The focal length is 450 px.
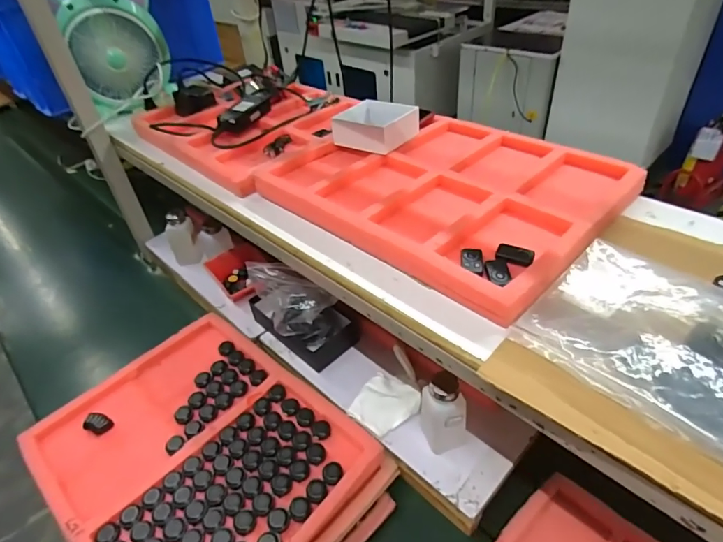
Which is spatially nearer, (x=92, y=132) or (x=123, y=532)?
(x=123, y=532)

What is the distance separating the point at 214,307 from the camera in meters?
0.968

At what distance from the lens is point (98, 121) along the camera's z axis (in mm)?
943

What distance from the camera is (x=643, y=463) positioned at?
0.350 metres

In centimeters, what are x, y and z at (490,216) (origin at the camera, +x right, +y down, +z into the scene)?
(16.7, -7.0, 57.7)

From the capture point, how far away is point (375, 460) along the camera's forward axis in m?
0.655

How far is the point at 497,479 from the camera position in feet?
2.075

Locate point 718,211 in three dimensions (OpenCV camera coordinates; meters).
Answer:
(1.850, -0.306, 2.319)

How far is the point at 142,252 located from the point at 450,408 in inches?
35.13

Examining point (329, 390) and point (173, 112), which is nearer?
point (329, 390)

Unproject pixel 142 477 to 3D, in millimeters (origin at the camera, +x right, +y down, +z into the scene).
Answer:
(-318, 299, 648)

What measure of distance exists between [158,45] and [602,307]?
1057mm

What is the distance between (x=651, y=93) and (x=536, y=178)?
1880 millimetres

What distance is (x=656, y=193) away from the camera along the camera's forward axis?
240.4 centimetres

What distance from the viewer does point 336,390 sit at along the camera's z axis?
2.472ft

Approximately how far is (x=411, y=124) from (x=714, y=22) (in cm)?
227.3

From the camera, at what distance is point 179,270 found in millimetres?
1052

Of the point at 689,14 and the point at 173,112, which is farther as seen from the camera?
the point at 689,14

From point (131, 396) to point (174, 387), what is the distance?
7.1 centimetres

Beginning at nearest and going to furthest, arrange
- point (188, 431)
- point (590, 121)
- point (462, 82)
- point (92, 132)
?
point (188, 431)
point (92, 132)
point (590, 121)
point (462, 82)

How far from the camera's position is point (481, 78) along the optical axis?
2502 mm

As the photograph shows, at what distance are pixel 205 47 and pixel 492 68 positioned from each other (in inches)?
67.14

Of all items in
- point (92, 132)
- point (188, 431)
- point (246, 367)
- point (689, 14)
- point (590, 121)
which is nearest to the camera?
point (188, 431)
